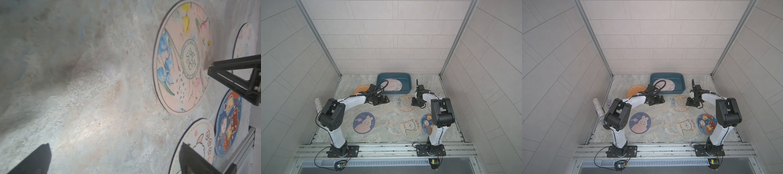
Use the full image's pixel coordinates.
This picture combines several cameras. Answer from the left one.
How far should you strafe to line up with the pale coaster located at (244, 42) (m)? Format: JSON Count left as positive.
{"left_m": -0.340}
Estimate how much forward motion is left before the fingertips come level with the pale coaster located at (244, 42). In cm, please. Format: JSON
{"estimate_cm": 29.0}
